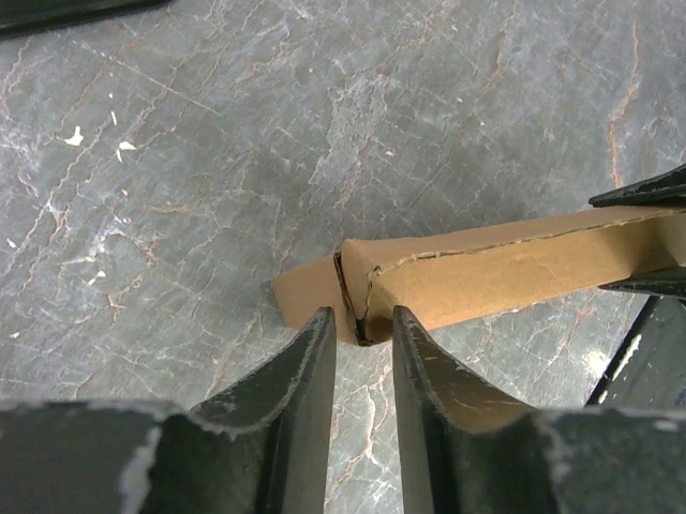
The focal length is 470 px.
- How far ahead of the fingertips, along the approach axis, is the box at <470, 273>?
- ~1.6 cm
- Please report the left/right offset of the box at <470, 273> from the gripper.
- Right 3.7 cm
